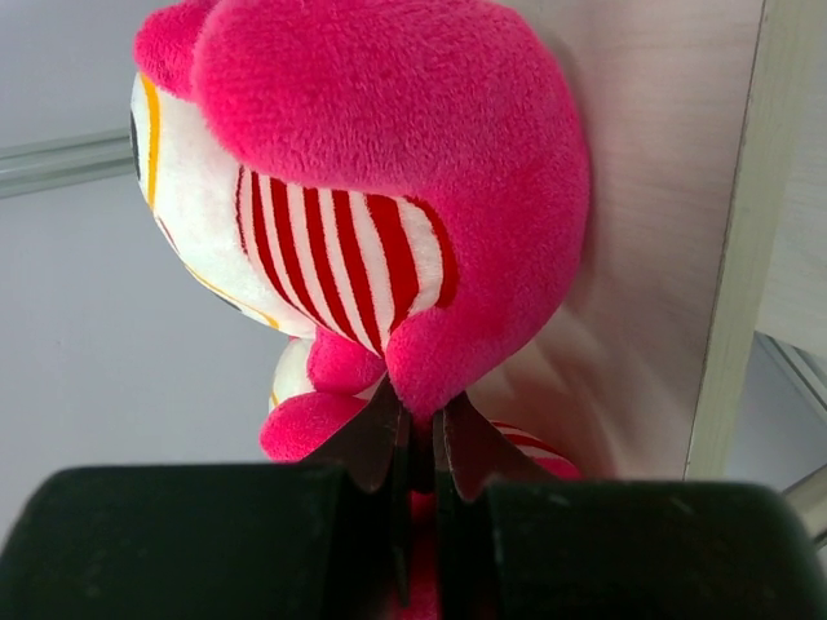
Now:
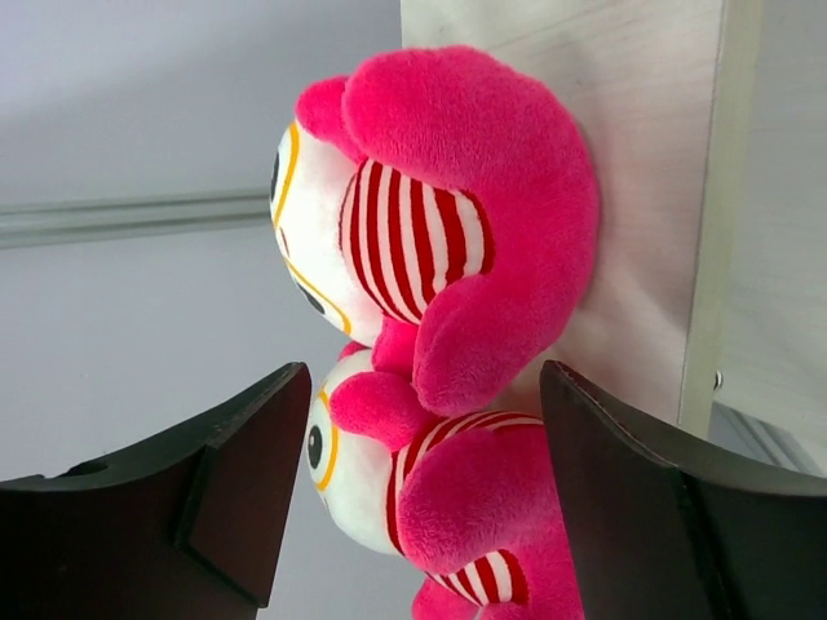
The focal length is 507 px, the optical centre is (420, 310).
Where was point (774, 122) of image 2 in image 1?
out of view
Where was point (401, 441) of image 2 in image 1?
hidden
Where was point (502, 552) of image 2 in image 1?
hidden
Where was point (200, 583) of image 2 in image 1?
on the gripper
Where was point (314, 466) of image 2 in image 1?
hidden
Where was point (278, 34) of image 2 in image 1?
out of view
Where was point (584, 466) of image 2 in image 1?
on the gripper
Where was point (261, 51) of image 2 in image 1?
out of view
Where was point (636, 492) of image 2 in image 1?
on the gripper
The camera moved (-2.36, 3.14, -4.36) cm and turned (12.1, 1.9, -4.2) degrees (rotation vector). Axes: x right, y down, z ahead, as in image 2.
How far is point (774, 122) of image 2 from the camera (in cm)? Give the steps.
Match in image 1: out of view, so can't triangulate
Depth by eye ~ 37.6 cm
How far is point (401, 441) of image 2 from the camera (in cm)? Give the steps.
Match in image 1: hidden, so can't triangulate
Depth by eye ~ 21.3 cm
